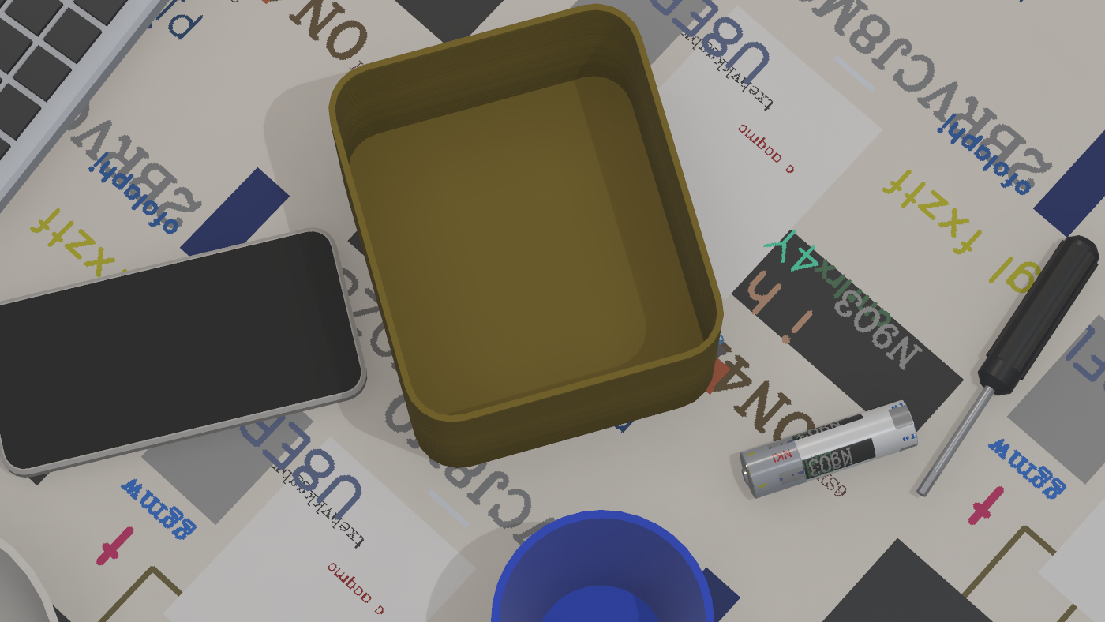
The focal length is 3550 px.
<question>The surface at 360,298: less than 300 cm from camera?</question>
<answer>yes</answer>
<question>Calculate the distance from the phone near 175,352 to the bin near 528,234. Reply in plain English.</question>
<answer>The distance is about 14 cm.</answer>
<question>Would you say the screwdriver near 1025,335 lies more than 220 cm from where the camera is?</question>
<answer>no</answer>
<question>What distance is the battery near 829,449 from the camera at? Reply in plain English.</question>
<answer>About 133 cm from the camera.</answer>
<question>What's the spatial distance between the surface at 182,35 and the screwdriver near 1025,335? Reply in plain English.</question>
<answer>35 cm or so.</answer>
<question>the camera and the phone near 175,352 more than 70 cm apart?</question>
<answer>yes</answer>
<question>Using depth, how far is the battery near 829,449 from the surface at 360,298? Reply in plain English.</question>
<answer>That's roughly 19 cm.</answer>
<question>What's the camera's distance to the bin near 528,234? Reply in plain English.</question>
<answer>It's roughly 136 cm from the lens.</answer>
